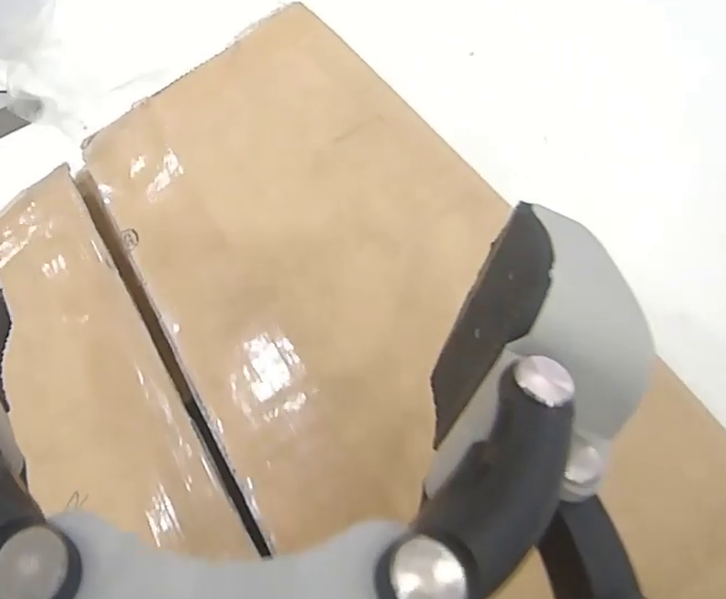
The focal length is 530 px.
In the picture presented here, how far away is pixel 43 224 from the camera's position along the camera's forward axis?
0.196m

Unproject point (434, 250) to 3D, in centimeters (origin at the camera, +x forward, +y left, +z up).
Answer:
(17.3, -2.1, 1.6)

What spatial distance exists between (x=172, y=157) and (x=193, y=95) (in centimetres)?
2.9

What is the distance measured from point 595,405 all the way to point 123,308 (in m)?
0.158

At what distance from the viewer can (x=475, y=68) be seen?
1.190 ft

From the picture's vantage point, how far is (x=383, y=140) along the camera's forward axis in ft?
0.605

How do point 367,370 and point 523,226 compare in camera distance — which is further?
point 367,370

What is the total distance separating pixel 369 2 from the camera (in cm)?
38.7

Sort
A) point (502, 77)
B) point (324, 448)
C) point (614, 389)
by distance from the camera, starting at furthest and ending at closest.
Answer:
point (502, 77) → point (324, 448) → point (614, 389)

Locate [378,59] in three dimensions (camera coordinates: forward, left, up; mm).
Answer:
(377, -12, 175)

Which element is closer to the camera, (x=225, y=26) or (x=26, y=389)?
(x=26, y=389)

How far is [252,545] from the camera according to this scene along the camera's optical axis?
16.4 cm

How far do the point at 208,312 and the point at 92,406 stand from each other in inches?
2.18

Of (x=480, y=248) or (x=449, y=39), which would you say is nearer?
(x=480, y=248)

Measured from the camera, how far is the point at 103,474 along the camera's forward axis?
176 millimetres

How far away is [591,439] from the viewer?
3.57 inches

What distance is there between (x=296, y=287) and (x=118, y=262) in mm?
82

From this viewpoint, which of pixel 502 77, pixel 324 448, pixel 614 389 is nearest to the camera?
pixel 614 389

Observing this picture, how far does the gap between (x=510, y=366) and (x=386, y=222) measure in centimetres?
9.9

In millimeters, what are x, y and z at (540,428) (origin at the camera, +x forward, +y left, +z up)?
(80, -23, -17)

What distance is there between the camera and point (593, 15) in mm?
354

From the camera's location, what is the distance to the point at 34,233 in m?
0.197

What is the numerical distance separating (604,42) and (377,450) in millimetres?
318
